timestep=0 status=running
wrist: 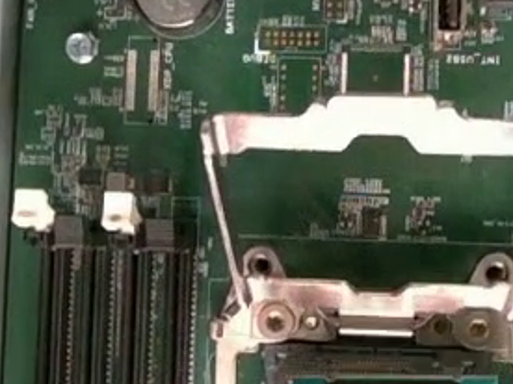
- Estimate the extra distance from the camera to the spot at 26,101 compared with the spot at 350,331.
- About 27mm
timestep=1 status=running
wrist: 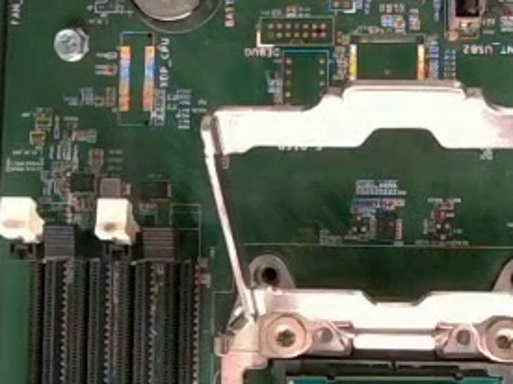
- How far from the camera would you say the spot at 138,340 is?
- About 167mm
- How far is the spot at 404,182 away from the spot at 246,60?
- About 45mm
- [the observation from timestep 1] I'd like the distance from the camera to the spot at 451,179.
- About 160mm
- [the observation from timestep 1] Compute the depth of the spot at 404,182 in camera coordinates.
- About 162mm
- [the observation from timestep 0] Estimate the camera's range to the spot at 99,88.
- About 187mm
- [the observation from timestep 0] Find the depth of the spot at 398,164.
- About 174mm
